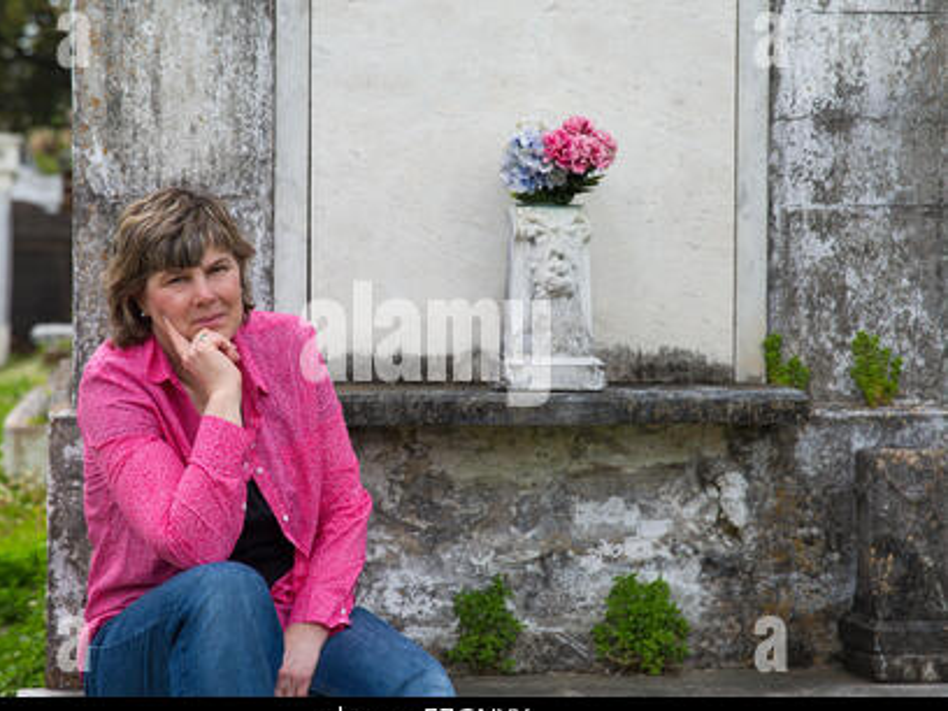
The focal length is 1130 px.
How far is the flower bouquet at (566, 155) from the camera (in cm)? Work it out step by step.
Endpoints: (503, 160), (615, 160)
Physical size ~ 36.3 cm
Size in pixels = 615 - 503 = 112 px
Depth = focal length * physical size / size in pixels = 1130 * 36.3 / 112 = 366.2 cm
